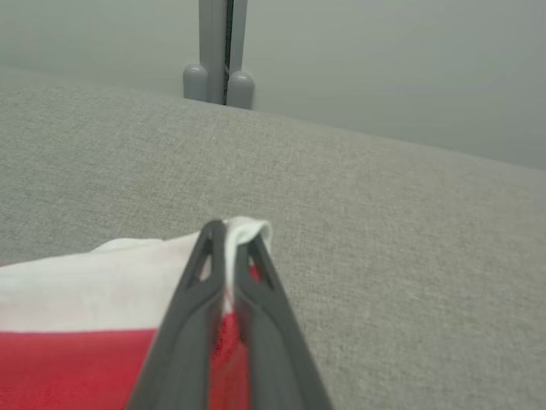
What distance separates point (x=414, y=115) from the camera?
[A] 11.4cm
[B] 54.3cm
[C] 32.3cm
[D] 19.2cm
[B]
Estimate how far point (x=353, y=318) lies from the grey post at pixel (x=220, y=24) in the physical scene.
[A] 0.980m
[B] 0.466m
[B]
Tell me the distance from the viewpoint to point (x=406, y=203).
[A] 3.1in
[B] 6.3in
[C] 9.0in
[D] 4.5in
[C]
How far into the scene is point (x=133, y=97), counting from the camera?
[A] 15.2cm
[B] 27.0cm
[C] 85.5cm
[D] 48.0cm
[B]
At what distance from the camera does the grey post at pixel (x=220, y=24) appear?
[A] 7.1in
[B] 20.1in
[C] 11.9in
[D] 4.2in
[B]
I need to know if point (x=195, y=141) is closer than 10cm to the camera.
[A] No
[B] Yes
[A]
